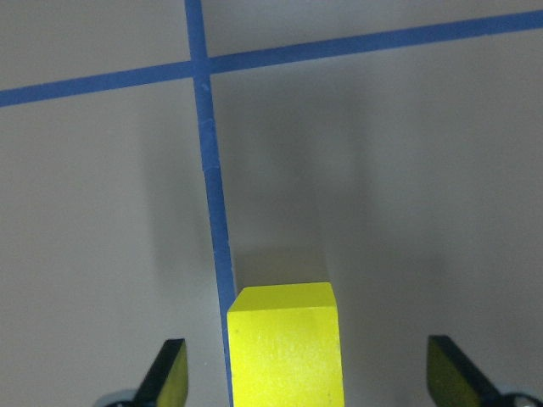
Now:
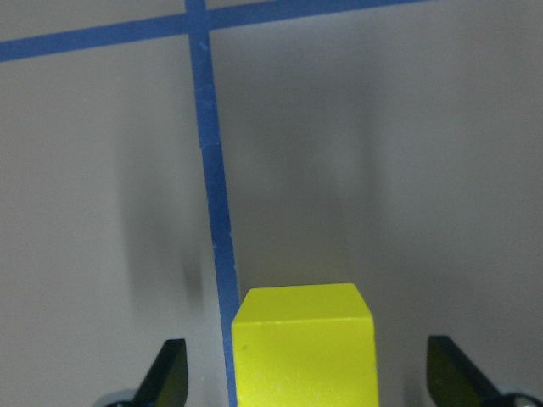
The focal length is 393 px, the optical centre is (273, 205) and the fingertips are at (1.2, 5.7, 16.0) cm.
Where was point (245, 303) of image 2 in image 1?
[239, 298]
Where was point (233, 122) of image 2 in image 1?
[231, 149]
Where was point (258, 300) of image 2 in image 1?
[250, 296]
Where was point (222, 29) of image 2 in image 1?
[221, 73]
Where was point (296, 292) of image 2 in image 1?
[282, 289]
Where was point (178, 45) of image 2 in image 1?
[184, 86]
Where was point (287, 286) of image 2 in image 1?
[275, 285]
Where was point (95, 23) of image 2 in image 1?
[116, 68]
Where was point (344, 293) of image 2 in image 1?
[321, 290]
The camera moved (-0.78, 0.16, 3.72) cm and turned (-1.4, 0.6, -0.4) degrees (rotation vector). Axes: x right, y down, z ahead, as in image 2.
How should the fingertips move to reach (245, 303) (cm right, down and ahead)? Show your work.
In image 1: (239, 298)
Lens distortion: small
With the camera's turn undone = (239, 298) rotated by (1.4, -0.6, 0.4) degrees = (234, 288)
Parallax in y = 288 - 303 = -15 px
Pixels from centre = 288 - 205 = 83 px
Depth = (focal length * move down - pixels from centre * move ahead) / parallax = (393 * 0.16 - 83 * 3.72) / (-15) = (62.88 - 308.76) / (-15) = -245.88 / (-15) = 16.4 cm
Right of the camera = (x - centre x) * depth / focal length = (245 - 273) * 16.4 / 393 = -1.2 cm
Down from the camera = (y - centre y) * depth / focal length = (303 - 205) * 16.4 / 393 = 4.1 cm
Offset = (right, down, depth) - fingertips = (-1.2, 4.1, 16.4) - (1.2, 5.7, 16.0) = (-2.4, -1.6, 0.4) cm
Would the fingertips close on that exact spot? maybe
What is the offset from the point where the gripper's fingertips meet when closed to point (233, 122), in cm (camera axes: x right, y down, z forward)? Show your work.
In image 1: (231, 149)
Lens distortion: small
With the camera's turn undone = (231, 149) rotated by (1.4, -0.6, 0.4) degrees = (227, 139)
Parallax in y = 139 - 122 = 17 px
Pixels from centre = 139 - 205 = -66 px
Depth = (focal length * move down - pixels from centre * move ahead) / parallax = (393 * 0.16 - (-66) * 3.72) / 17 = (62.88 - (-245.52)) / 17 = 308.4 / 17 = 18.1 cm
Right of the camera = (x - centre x) * depth / focal length = (233 - 273) * 18.1 / 393 = -1.8 cm
Down from the camera = (y - centre y) * depth / focal length = (122 - 205) * 18.1 / 393 = -3.8 cm
Offset = (right, down, depth) - fingertips = (-1.8, -3.8, 18.1) - (1.2, 5.7, 16.0) = (-3.0, -9.5, 2.1) cm
Would the fingertips close on that exact spot? no
